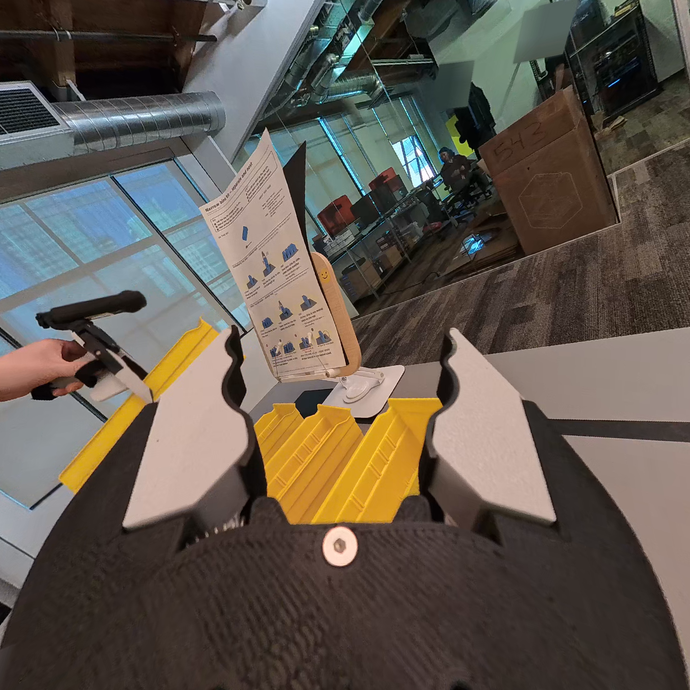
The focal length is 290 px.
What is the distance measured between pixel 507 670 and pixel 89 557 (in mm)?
69

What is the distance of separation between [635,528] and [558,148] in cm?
252.0

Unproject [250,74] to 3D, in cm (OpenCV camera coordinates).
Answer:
(-85.1, -243.5, 260.3)

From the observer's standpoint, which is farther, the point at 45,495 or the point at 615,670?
the point at 45,495

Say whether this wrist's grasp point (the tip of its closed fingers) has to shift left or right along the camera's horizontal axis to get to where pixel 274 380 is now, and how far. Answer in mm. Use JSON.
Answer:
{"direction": "left", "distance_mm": 868}

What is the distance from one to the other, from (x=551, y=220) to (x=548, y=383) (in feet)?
7.89

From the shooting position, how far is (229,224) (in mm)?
660

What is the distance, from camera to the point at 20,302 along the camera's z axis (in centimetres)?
235.1

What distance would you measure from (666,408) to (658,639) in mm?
396

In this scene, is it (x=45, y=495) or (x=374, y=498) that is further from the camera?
(x=45, y=495)

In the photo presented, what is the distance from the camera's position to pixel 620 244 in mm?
1819

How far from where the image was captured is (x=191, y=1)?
246.4 centimetres

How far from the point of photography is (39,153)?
200.7 cm

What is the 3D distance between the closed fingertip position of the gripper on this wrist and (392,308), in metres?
3.42

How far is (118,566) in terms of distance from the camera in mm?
51

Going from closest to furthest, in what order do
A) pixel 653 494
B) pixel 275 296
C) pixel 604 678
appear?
1. pixel 604 678
2. pixel 653 494
3. pixel 275 296

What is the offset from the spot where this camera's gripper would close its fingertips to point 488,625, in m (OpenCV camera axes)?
(0.022, 0.054, -0.111)

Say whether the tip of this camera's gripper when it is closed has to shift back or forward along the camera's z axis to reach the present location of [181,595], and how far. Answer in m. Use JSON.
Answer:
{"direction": "back", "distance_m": 0.109}

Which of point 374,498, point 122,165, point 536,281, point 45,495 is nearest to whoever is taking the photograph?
point 374,498

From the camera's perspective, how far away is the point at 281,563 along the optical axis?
48mm

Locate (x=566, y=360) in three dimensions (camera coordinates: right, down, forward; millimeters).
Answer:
(331, 23, 433)

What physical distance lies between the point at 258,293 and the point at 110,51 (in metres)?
3.60

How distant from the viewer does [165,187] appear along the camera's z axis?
3.23 meters

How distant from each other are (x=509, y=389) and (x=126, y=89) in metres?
4.21

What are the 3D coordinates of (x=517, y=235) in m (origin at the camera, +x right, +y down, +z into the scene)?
(1.416, -0.898, 2.375)

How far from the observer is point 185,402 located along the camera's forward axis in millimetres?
86

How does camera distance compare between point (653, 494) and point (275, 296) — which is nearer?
point (653, 494)
